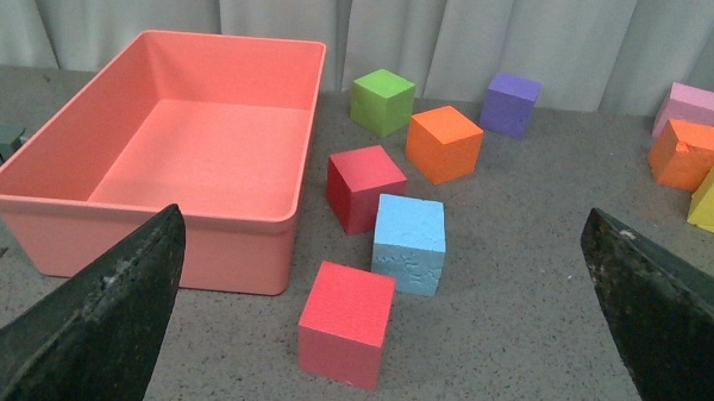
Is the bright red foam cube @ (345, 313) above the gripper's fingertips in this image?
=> no
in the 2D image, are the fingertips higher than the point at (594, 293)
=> yes
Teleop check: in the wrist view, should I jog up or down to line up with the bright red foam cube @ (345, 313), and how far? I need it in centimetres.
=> down 20.9
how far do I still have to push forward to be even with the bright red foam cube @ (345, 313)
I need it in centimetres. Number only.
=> 14.9
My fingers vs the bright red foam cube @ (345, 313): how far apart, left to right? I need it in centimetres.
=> left 0.3
